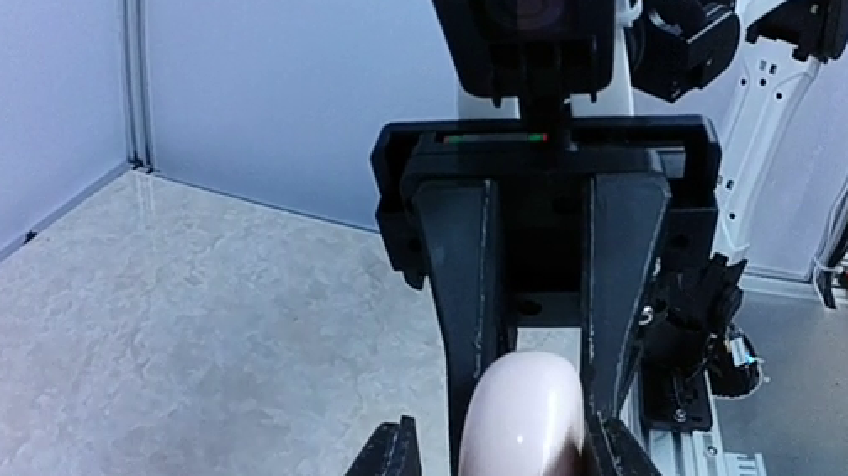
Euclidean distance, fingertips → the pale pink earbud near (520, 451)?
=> 0.8 centimeters
